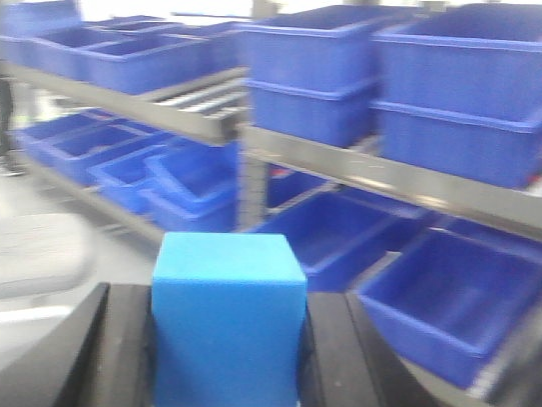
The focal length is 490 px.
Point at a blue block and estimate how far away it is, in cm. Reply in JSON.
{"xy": [230, 290], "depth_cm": 10.1}
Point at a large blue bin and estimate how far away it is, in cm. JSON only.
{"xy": [318, 50], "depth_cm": 112.2}
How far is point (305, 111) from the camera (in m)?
1.203
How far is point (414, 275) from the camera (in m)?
1.570
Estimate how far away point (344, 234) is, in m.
1.881
